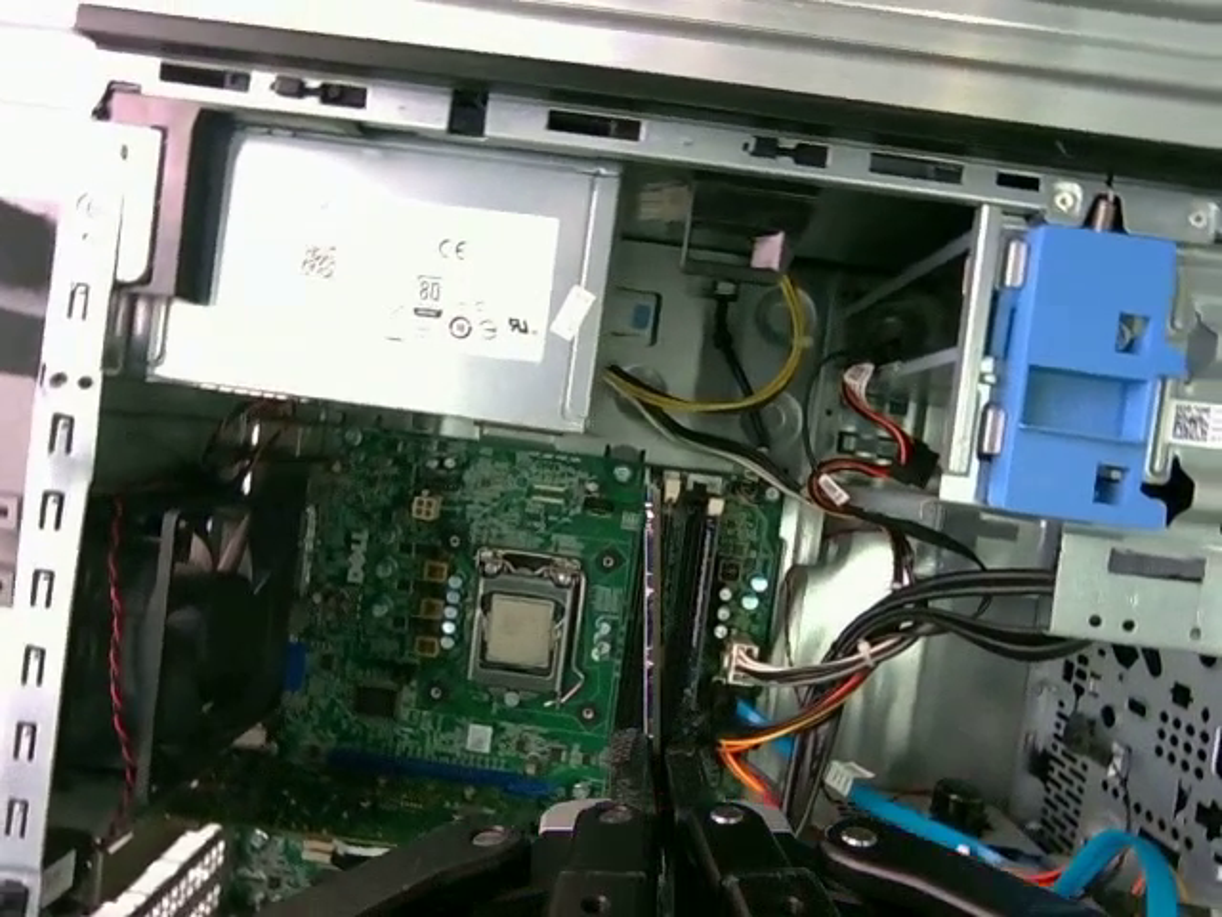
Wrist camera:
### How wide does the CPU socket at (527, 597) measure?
Probably around 5.0 centimeters.

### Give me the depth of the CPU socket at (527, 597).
36.2 centimeters or so.

